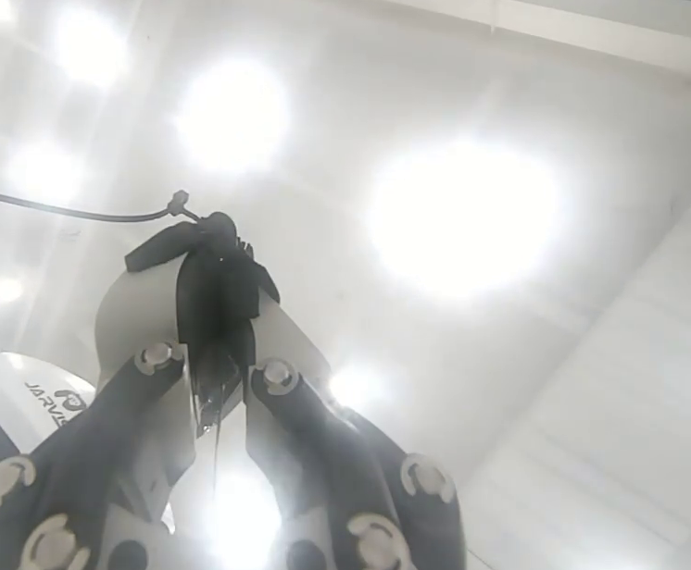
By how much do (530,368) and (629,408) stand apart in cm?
38.7

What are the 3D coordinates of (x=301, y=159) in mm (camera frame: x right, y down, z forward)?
(-298, -785, 2560)

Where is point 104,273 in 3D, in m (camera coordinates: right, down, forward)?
(-1.935, -0.091, 2.923)

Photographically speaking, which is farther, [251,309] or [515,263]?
[515,263]

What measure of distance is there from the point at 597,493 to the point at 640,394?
0.453 meters

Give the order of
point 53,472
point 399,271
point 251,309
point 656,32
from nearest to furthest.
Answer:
1. point 53,472
2. point 251,309
3. point 656,32
4. point 399,271

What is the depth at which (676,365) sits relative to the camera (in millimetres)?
2010

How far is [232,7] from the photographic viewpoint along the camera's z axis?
2.620 m

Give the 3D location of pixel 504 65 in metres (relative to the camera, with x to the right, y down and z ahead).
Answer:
(0.730, -1.106, 2.335)

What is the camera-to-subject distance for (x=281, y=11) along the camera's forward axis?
2549 mm

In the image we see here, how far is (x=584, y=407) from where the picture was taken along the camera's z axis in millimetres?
2149

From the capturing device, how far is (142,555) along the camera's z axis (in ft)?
0.201

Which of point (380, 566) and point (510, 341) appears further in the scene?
point (510, 341)

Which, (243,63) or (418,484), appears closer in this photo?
(418,484)

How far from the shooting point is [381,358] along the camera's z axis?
8.489 ft

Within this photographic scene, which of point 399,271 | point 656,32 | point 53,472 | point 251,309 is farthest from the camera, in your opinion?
point 399,271

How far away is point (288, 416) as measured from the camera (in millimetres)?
97

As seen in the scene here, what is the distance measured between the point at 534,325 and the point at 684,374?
522mm

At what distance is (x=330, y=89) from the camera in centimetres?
252.8

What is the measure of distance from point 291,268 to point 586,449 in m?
1.604

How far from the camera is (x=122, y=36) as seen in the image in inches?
110.00

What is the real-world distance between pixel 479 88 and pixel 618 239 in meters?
0.950

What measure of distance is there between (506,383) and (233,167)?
6.436 ft
